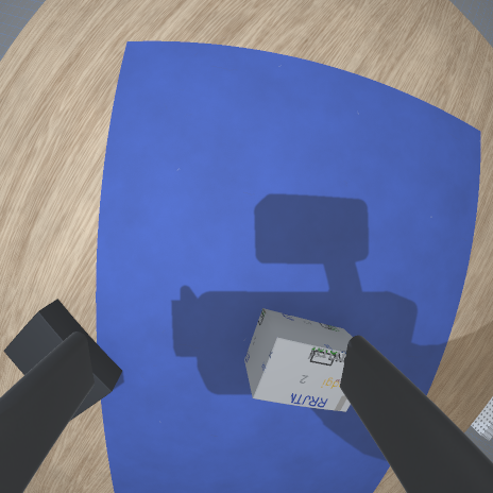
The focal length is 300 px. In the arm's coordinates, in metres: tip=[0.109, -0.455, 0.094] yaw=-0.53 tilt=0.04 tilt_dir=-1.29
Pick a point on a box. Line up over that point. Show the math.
Box: at (298, 361)
Spot straight below the gripper: (213, 265)
Offset right in the picture ≈ 0.069 m
Offset up in the picture ≈ -0.066 m
Picture right, in the arm's axes = (cos(yaw), sin(yaw)) = (cos(-0.53), sin(-0.53)) = (0.863, -0.506)
Picture up, in the arm's axes = (-sin(yaw), cos(yaw)) = (0.506, 0.863)
Move = offset right × picture right + offset up × picture up = 0.069 × (0.863, -0.506) + (-0.066) × (0.506, 0.863) = (0.026, -0.092) m
Target = tip + move = (0.109, -0.455) + (0.026, -0.092) = (0.135, -0.547) m
Length of the move = √(0.026² + (-0.092)²) = 0.096 m
Lined up already (within 0.02 m)? 0.096 ≥ 0.02, so no
